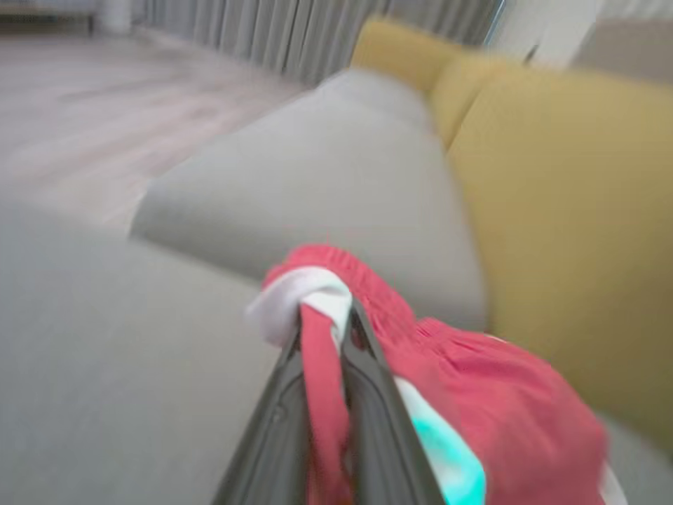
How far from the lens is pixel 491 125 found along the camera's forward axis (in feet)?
3.245

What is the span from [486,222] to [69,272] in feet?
2.347

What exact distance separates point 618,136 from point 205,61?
9.393 feet

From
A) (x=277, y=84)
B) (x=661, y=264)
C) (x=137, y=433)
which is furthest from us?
(x=277, y=84)

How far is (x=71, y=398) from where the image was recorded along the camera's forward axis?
0.623 feet

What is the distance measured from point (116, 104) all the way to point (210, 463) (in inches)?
69.15

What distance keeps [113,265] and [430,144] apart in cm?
107.3

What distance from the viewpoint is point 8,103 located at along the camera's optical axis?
48.36 inches

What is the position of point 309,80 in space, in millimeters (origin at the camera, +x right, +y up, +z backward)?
(-240, 1516, -3168)

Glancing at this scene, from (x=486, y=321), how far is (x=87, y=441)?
1.685 ft

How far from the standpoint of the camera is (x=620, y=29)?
1114 millimetres

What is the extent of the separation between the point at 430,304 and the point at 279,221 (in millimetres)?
249

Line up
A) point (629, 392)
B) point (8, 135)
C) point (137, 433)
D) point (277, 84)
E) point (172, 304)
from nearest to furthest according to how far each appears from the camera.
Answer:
1. point (137, 433)
2. point (172, 304)
3. point (629, 392)
4. point (8, 135)
5. point (277, 84)

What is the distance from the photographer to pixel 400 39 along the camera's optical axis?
233.2 cm

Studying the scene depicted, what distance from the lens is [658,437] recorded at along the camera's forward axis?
456 millimetres

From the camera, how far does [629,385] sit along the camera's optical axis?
0.420 meters

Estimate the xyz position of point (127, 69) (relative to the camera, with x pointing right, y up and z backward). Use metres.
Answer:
(-1.150, 1.011, -1.927)

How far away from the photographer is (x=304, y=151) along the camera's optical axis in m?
0.702

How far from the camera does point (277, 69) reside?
3.150 metres

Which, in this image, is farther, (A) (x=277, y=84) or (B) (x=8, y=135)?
(A) (x=277, y=84)

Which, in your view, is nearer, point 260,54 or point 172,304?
point 172,304

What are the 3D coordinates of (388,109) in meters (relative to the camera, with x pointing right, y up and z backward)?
(0.212, 0.590, -1.484)

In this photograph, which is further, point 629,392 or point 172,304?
point 629,392
